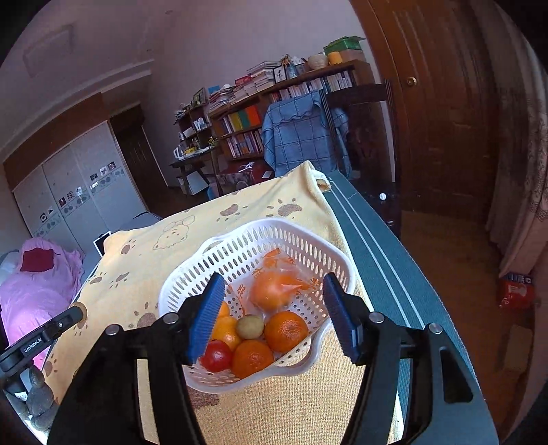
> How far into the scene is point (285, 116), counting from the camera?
about 119.2 cm
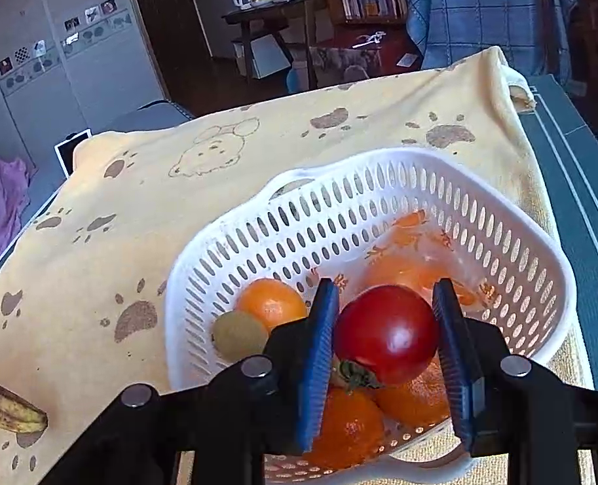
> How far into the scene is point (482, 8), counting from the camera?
about 98.8 cm
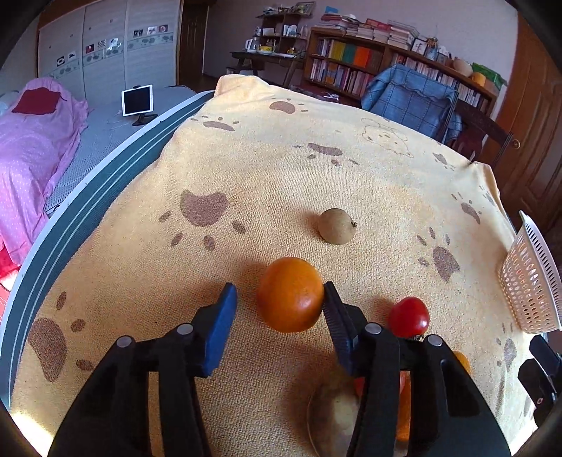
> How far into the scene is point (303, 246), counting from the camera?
about 15.4 cm
